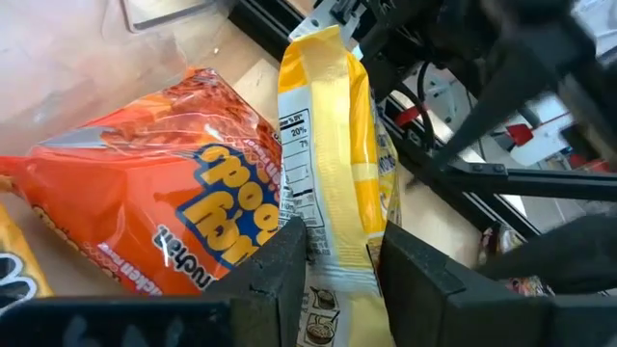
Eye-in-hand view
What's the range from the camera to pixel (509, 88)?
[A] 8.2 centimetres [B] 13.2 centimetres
B
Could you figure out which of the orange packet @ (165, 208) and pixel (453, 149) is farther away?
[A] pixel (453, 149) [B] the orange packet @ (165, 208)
A
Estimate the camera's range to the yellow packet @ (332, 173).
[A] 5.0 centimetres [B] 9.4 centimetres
B
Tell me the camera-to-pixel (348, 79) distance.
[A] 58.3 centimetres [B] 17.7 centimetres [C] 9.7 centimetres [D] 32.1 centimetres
C
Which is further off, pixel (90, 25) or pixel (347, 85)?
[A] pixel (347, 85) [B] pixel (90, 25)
B
